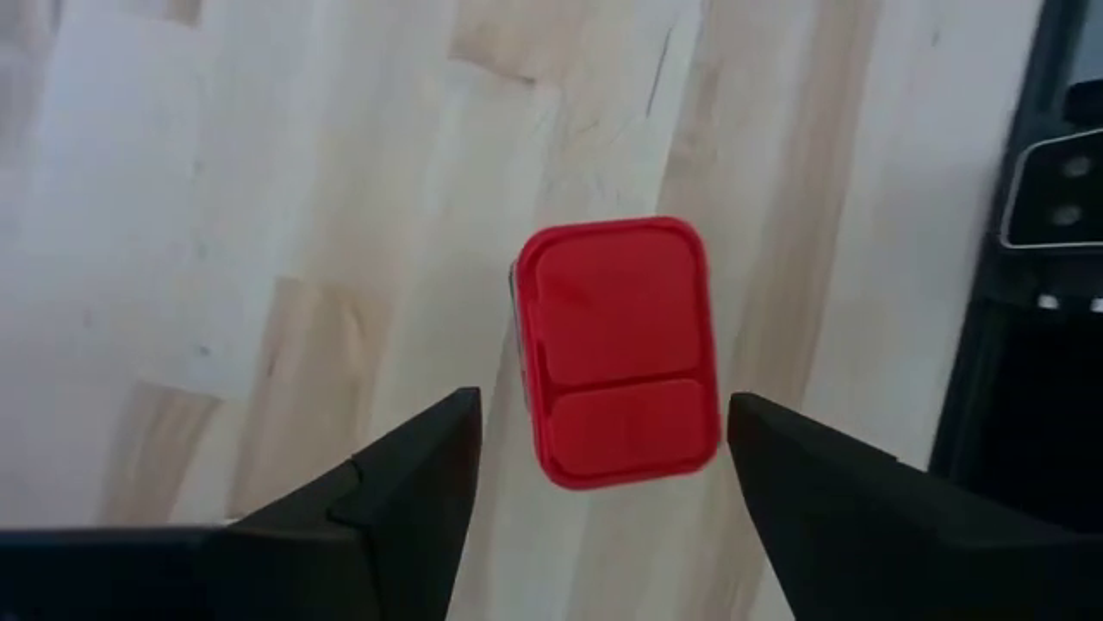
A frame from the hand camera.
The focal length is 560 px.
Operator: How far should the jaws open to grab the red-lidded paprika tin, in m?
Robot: approx. 0.047 m
